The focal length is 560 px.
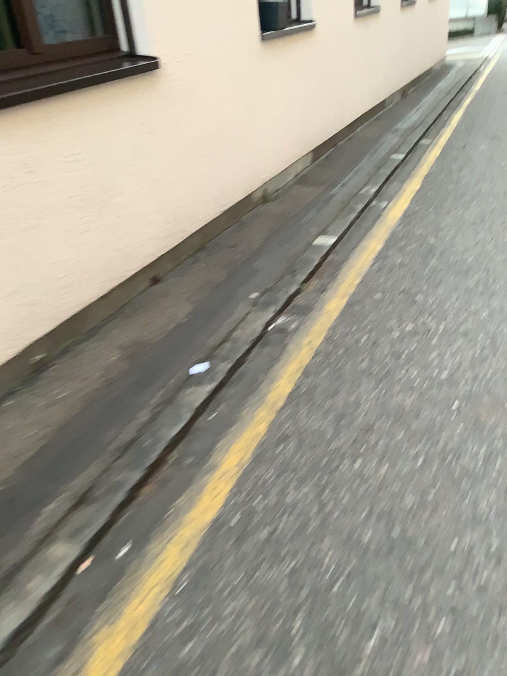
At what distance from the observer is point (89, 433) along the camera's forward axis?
6.43 feet

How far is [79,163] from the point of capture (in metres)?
2.38

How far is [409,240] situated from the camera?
138 inches

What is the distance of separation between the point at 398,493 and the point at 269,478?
39 cm

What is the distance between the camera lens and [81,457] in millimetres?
1862

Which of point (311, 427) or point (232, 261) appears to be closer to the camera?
point (311, 427)

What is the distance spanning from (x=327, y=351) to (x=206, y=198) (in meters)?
1.54

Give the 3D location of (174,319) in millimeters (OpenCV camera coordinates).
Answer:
(-372, -53, 2672)

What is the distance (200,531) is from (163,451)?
38 centimetres

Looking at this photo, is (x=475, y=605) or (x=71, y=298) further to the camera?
(x=71, y=298)

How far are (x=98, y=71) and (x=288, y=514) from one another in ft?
6.47

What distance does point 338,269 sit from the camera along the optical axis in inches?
126

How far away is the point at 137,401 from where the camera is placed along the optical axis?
2111mm

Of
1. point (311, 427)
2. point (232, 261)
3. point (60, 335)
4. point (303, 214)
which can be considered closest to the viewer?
point (311, 427)

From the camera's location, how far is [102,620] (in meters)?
1.36

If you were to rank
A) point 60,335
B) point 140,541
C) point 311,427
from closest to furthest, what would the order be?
point 140,541 → point 311,427 → point 60,335

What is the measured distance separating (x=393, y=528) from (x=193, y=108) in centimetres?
254

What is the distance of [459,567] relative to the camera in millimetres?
1397

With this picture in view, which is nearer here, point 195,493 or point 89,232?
point 195,493

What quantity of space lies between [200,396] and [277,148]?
2913mm

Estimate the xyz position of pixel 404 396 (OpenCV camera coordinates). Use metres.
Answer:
(0.55, 0.24, 2.04)

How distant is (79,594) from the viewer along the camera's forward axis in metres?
1.43

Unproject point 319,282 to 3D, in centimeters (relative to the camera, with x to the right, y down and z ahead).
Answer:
(36, -26, 304)
